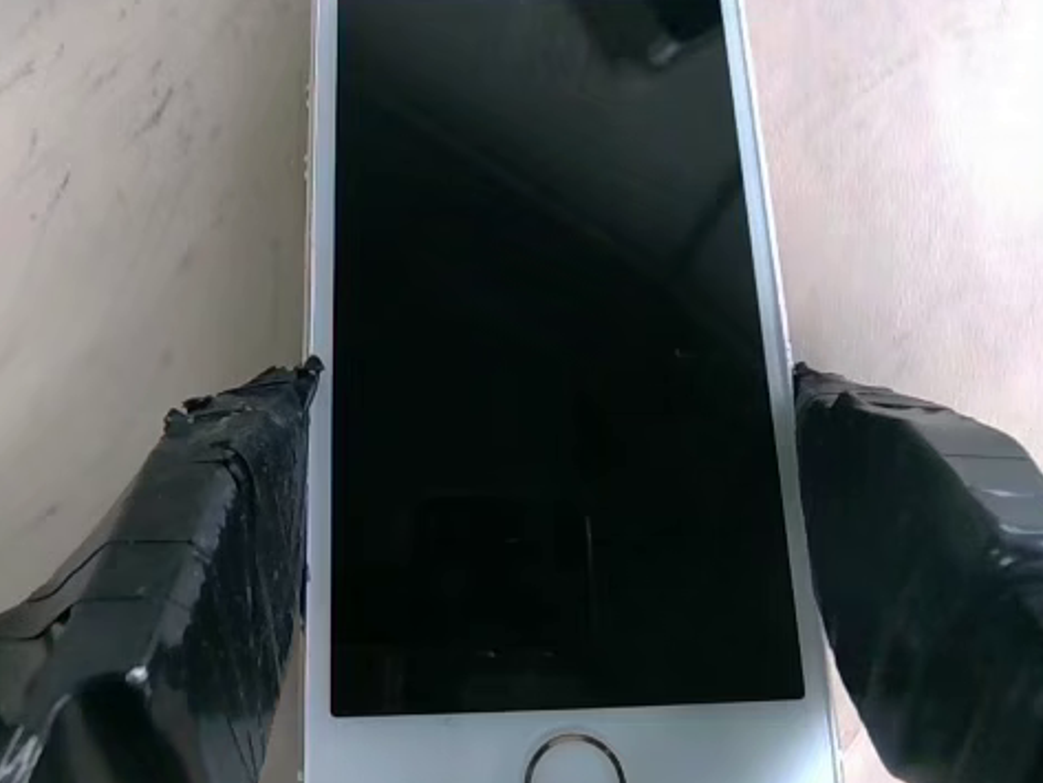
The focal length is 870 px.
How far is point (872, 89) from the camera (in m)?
0.12
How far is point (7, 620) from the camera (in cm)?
6.0
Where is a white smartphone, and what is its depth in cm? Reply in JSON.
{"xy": [570, 671], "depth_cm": 8.8}
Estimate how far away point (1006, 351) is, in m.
0.11
